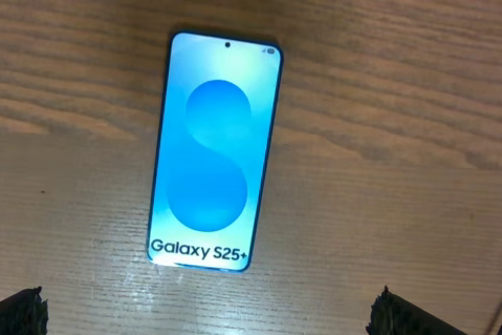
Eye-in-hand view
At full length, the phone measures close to 15.5 cm.
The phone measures 7.4 cm across.
